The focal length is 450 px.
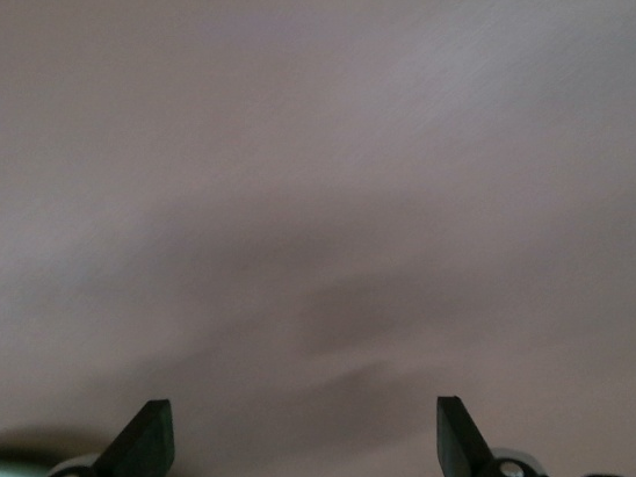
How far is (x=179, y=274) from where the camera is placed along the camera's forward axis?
0.211 meters

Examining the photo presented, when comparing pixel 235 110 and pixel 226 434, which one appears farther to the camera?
pixel 226 434

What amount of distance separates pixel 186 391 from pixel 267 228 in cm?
9.1

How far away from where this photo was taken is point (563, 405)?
20.8 cm

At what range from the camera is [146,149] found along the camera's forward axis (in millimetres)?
203

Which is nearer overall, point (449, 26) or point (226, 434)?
point (449, 26)

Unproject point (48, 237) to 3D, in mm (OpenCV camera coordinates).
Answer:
(-126, -1, 213)

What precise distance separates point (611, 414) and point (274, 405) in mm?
161

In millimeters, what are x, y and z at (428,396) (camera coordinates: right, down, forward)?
(53, 76, 212)

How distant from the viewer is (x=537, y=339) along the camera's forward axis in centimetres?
20.3

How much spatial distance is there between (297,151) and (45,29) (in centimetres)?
12.1

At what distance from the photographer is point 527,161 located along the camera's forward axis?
0.191 metres

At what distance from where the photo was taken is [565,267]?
197 millimetres

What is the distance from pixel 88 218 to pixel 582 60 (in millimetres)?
227

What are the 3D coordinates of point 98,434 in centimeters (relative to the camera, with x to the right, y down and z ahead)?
(-11.1, 9.9, 22.8)

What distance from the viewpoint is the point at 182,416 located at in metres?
0.223

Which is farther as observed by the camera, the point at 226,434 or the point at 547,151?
the point at 226,434

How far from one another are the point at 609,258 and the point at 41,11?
0.271m

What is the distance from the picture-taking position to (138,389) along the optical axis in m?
0.222

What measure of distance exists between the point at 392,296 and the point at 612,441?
0.424 feet

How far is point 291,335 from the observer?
21.2 centimetres
